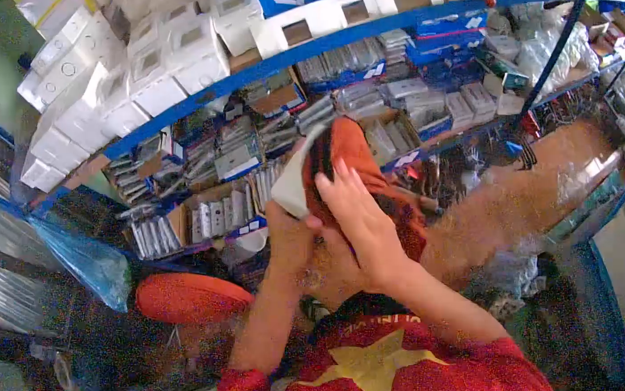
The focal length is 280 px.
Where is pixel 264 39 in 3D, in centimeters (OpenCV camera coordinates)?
(-7.0, -21.5, 33.5)

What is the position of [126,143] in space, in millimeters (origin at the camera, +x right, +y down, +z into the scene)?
(-328, -82, 394)

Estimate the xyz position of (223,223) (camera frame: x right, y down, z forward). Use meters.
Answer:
(-0.290, 0.095, 0.860)

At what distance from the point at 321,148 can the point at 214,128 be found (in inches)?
30.42

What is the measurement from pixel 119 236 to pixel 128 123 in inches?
21.86

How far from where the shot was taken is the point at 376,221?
0.27 m

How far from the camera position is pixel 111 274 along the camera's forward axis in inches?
24.45

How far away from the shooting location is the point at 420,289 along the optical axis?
283mm

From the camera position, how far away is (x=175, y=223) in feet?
2.68

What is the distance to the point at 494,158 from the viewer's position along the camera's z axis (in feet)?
3.97

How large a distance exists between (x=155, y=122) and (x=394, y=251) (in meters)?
0.38

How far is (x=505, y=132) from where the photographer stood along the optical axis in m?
1.20

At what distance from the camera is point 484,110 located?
0.74m

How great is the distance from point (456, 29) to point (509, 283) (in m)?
0.98

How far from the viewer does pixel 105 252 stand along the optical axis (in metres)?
0.64

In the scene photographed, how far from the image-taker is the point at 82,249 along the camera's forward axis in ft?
1.87
